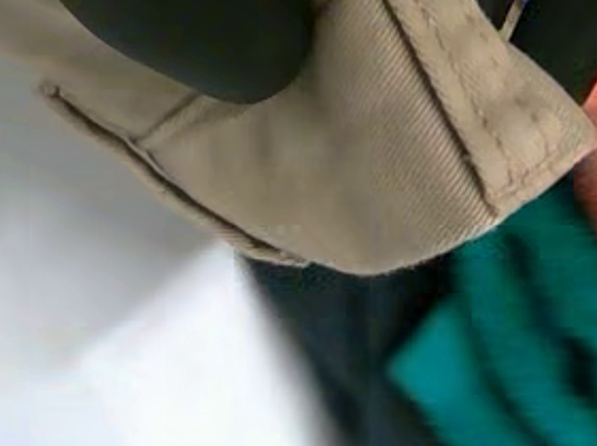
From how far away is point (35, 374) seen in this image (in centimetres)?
21.0

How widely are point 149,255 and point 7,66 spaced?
0.06 meters

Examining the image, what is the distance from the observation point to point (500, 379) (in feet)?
0.75

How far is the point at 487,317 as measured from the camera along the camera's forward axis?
0.23 meters

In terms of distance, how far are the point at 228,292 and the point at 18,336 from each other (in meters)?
0.07

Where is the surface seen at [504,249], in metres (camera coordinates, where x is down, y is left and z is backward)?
(0.007, -0.055, -0.221)

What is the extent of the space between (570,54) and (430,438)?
0.16 metres

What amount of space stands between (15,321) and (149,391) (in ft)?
0.14

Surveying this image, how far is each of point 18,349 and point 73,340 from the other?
15 mm

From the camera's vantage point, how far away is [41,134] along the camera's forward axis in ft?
0.72

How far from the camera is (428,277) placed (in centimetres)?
24.2

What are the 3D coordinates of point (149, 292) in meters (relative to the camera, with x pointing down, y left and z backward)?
(0.018, 0.039, -0.238)

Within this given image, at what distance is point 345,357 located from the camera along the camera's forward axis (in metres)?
0.26

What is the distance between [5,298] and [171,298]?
0.05 metres

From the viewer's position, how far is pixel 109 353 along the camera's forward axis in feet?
0.74

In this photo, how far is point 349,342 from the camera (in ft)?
0.82

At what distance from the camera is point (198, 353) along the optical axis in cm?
24.7

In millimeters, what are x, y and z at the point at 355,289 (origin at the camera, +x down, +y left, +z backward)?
(19, -17, -244)
